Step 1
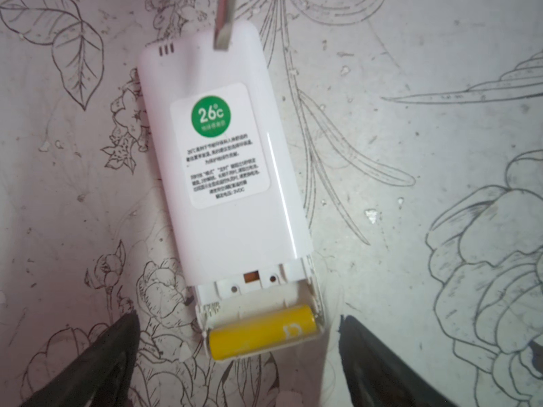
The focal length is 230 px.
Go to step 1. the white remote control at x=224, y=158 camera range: 9 centimeters.
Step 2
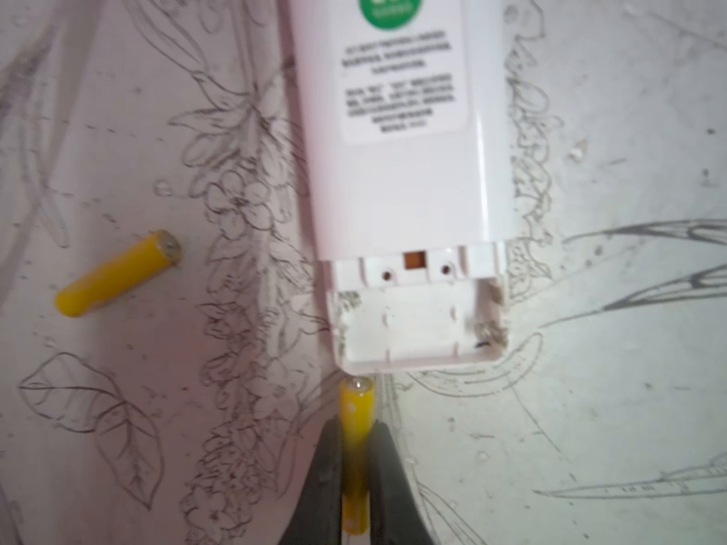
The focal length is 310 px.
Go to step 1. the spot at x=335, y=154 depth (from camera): 11 centimeters.
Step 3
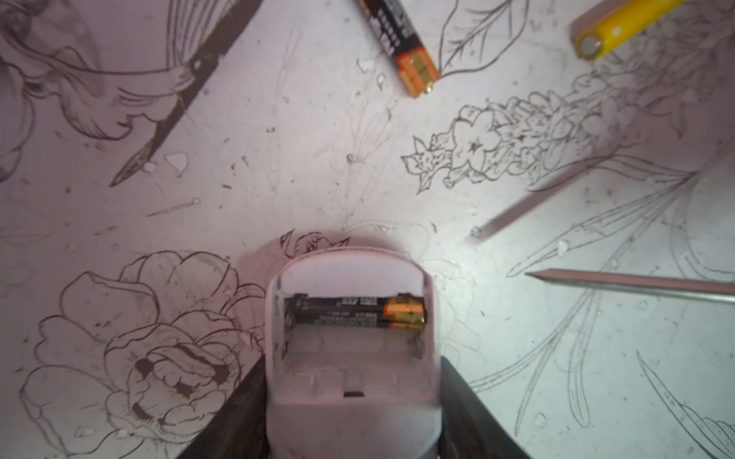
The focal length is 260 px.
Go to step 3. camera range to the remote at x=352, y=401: 8 centimeters.
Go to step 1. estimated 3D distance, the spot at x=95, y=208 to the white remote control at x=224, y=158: 7 centimeters.
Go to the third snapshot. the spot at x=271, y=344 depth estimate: 8 centimeters.
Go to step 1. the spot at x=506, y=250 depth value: 12 centimeters.
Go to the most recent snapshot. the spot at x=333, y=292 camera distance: 8 centimeters.
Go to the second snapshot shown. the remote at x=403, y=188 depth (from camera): 8 centimeters.
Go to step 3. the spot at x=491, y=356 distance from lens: 11 centimeters.
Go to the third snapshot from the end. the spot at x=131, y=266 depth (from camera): 10 centimeters.
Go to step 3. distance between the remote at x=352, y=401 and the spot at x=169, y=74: 11 centimeters.
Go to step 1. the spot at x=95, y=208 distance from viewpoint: 10 centimeters.
